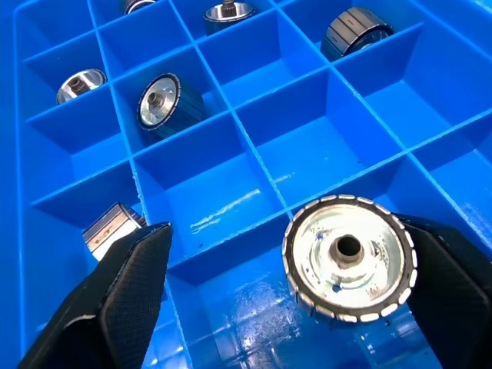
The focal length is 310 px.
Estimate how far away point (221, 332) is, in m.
0.124
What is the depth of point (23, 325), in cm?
10.4
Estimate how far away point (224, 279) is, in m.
0.134
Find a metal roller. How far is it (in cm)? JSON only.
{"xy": [349, 255], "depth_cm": 8.6}
